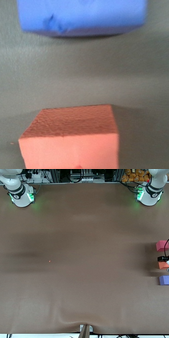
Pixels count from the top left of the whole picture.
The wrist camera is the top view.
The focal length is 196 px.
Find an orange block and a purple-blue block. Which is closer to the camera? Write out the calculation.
Orange block: at (73, 162), depth ≈ 12.0 cm
Purple-blue block: at (80, 8), depth ≈ 9.3 cm
Comparison: 9.3 < 12.0
Closer: purple-blue block
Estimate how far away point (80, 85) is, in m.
0.16
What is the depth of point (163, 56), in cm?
15.4
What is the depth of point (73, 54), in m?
0.16
